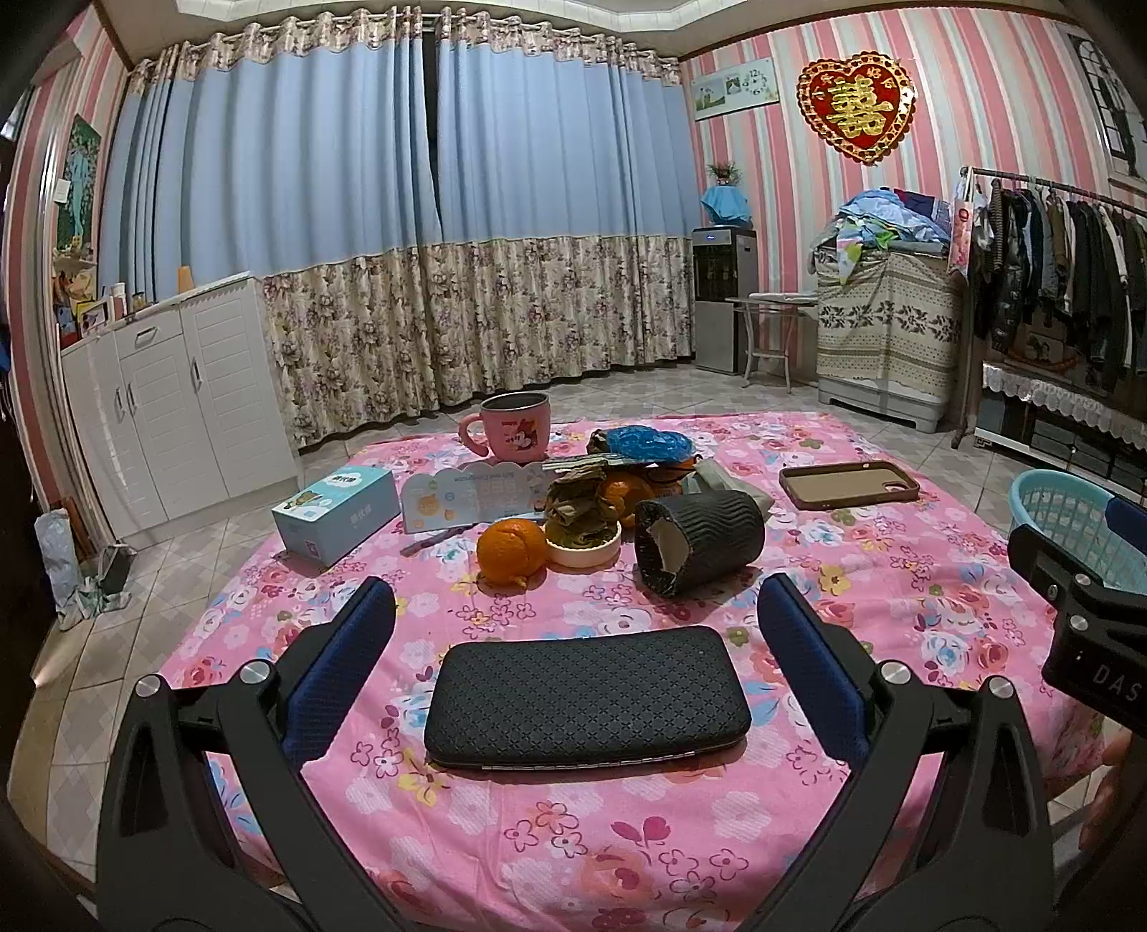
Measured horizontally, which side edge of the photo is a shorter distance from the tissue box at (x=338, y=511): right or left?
Left.
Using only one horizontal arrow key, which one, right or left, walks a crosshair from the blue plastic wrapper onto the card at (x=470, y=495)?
Left.
